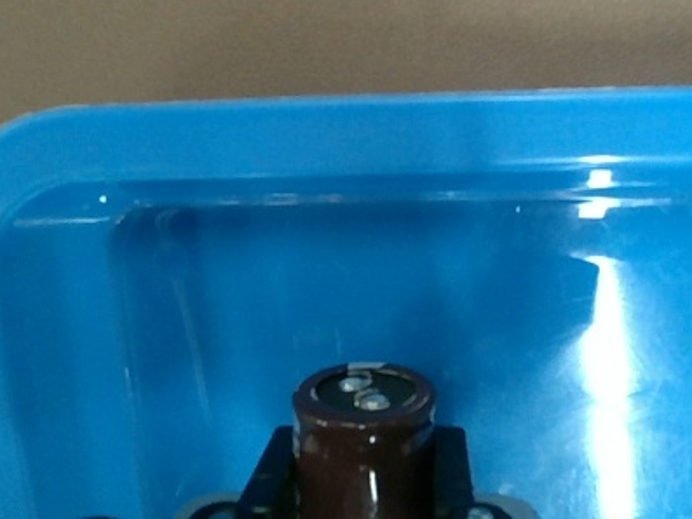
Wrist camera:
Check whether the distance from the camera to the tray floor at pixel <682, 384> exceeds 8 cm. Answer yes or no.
yes
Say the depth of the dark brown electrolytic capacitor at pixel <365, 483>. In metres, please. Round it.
0.13 m
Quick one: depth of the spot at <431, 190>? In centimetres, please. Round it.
15 cm
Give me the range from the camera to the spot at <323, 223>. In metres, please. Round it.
0.16 m
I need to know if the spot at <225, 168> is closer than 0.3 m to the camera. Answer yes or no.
yes
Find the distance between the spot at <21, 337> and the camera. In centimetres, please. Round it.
15 cm
